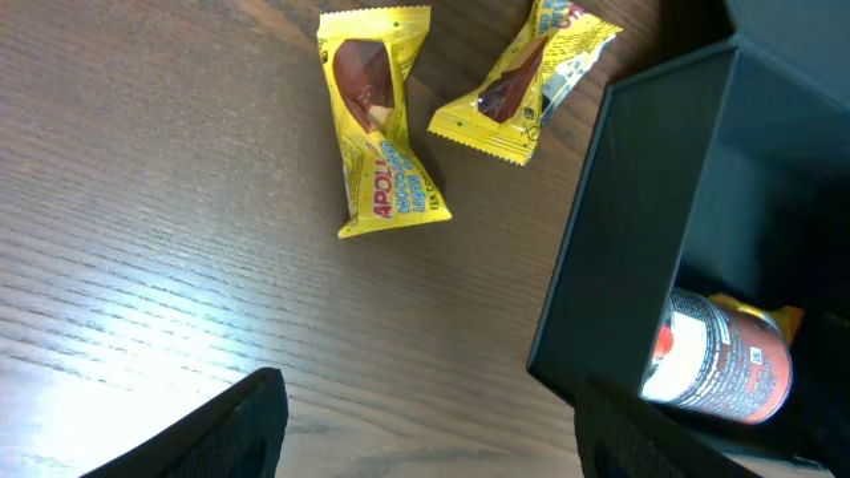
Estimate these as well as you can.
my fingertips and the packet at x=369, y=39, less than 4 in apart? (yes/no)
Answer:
no
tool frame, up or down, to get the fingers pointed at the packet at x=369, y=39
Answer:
up
